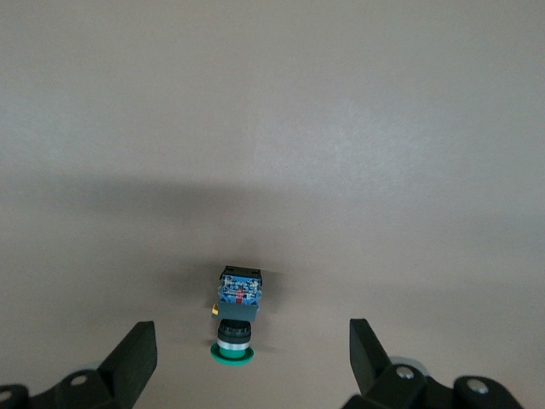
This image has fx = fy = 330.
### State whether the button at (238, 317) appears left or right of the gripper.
Confirmed: left.

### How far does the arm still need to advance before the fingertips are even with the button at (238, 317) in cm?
Estimated 10.5 cm.

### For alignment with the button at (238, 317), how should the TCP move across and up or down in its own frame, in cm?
Go 1.8 cm to the left and 4.5 cm down.

